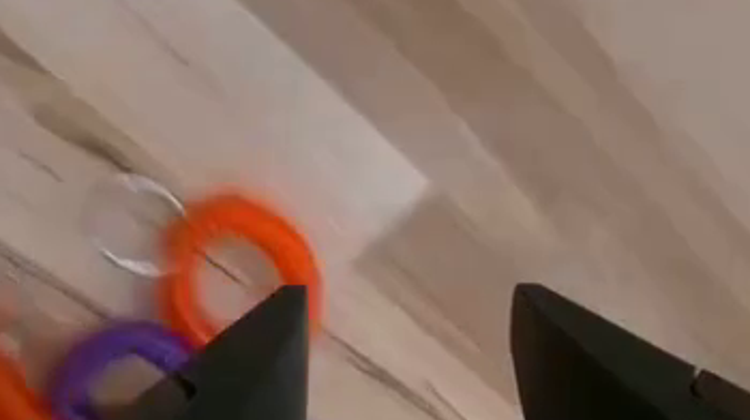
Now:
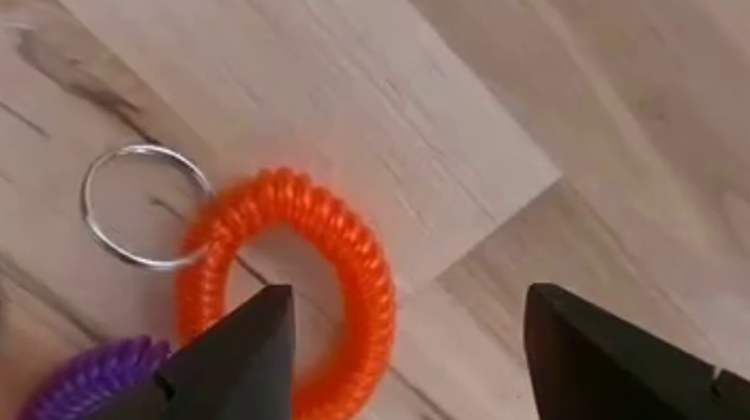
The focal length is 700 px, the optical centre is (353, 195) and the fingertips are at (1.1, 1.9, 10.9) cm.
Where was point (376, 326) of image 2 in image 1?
[311, 301]
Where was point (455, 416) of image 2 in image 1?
[371, 359]
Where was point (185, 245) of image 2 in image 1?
[164, 249]
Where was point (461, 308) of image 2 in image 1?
[371, 284]
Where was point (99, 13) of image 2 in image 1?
[90, 88]
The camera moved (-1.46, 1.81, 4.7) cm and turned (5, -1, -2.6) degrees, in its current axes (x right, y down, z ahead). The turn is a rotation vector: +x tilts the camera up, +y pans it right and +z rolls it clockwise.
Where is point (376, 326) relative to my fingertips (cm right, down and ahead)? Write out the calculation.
In image 1: (311, 301)
Lens distortion: small
With the camera's turn undone = (311, 301) rotated by (-5, 1, 2.6) degrees = (316, 363)
Parallax in x = 316 − 376 = -60 px
Pixels from centre = 316 − 353 = -37 px
Depth = (focal length × move right − pixels from centre × move ahead) / parallax = (700 × (-1.46) − (-37) × 4.7) / (-60) = (-1022 − (-173.9)) / (-60) = -848.1 / (-60) = 14.1 cm
Right of the camera = (x − centre x) × depth / focal length = (376 − 353) × 14.1 / 700 = 0.5 cm
Down from the camera = (y − centre y) × depth / focal length = (326 − 195) × 14.1 / 700 = 2.6 cm
From the fingertips = (right, down, depth) − fingertips = (0.5, 2.6, 14.1) − (1.1, 1.9, 10.9) = (-0.6, 0.7, 3.2) cm
Between the fingers? no
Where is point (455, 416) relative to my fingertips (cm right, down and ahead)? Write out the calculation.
In image 1: (371, 359)
Lens distortion: small
With the camera's turn undone = (371, 359) rotated by (-5, 1, 2.6) degrees = (375, 426)
Parallax in x = 375 − 455 = -80 px
Pixels from centre = 375 − 353 = 22 px
Depth = (focal length × move right − pixels from centre × move ahead) / parallax = (700 × (-1.46) − 22 × 4.7) / (-80) = (-1022 − 103.4) / (-80) = -1125.4 / (-80) = 14.1 cm
Right of the camera = (x − centre x) × depth / focal length = (455 − 353) × 14.1 / 700 = 2.1 cm
Down from the camera = (y − centre y) × depth / focal length = (416 − 195) × 14.1 / 700 = 4.5 cm
From the fingertips = (right, down, depth) − fingertips = (2.1, 4.5, 14.1) − (1.1, 1.9, 10.9) = (1.0, 2.6, 3.2) cm
Between the fingers? no
